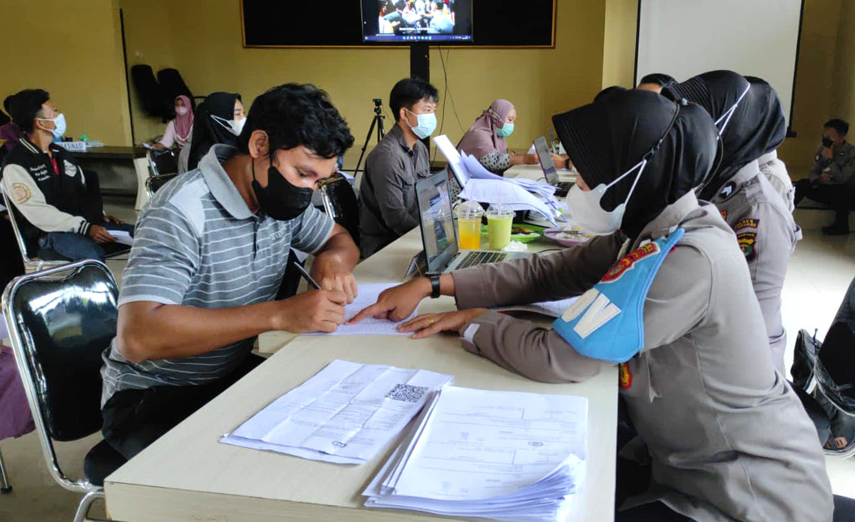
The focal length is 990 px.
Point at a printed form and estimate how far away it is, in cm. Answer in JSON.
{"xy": [339, 412], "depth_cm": 137.3}
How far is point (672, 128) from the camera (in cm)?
145.3
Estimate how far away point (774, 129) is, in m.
2.17
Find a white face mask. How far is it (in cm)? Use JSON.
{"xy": [593, 207], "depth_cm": 160.0}
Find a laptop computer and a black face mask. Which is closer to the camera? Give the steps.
Laptop computer: at (446, 230), depth ≈ 217.8 cm
Black face mask: at (281, 195), depth ≈ 173.7 cm
Comparison: 173.7 < 217.8
Closer: black face mask
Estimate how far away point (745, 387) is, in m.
1.46
